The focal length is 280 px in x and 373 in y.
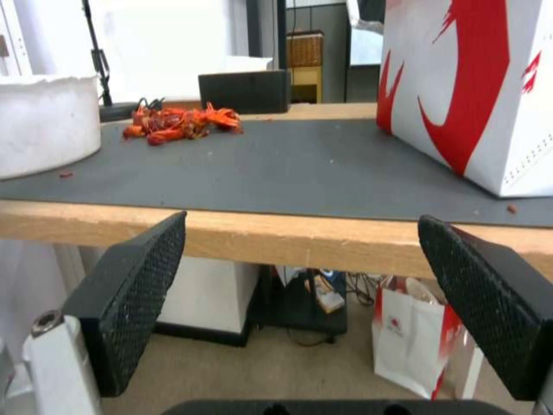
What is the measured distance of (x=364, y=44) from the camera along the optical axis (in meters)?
2.288

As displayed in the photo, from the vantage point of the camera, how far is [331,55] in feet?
8.273

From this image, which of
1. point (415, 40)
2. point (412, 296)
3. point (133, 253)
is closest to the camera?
point (133, 253)

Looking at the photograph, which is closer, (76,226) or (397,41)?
(76,226)

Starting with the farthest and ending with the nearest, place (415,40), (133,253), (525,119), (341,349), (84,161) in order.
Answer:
(341,349) > (84,161) > (415,40) > (525,119) > (133,253)

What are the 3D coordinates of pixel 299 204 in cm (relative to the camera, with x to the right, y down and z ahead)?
(2.1, -0.3, 25.8)

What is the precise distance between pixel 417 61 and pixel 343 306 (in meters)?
0.999

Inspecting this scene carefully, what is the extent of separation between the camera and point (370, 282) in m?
1.454

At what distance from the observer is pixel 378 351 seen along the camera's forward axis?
102.7cm

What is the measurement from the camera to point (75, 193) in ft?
1.027

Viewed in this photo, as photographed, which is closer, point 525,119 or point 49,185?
point 525,119

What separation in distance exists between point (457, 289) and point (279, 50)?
1373mm

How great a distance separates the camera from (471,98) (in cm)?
26.3

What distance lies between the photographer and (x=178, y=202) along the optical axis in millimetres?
276

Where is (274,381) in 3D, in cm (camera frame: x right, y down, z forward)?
(-1.0, 48.6, 104.7)

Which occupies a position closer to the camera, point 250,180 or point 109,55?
point 250,180

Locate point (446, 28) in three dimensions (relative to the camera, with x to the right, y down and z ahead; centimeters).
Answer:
(17.4, -13.9, 28.3)

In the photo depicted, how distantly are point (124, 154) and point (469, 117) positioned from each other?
467mm

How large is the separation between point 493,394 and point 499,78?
107.7 centimetres

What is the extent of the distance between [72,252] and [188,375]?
567 millimetres

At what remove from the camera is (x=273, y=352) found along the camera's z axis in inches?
45.21

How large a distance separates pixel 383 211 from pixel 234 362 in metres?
1.031

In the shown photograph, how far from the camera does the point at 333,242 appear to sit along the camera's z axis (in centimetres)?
21.3
